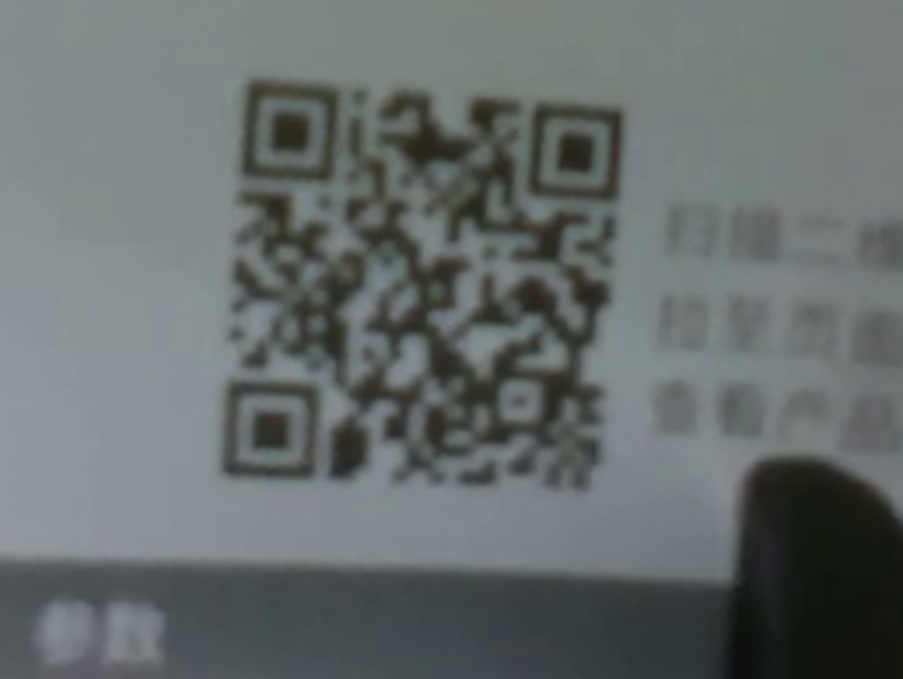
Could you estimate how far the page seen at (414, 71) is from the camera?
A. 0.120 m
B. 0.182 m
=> A.
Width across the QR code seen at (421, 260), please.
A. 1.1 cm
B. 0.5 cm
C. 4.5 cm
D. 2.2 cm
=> D.
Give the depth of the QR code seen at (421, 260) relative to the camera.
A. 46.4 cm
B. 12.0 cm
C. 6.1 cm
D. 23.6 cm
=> B.
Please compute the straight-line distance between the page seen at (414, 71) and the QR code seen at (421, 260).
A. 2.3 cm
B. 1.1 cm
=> B.
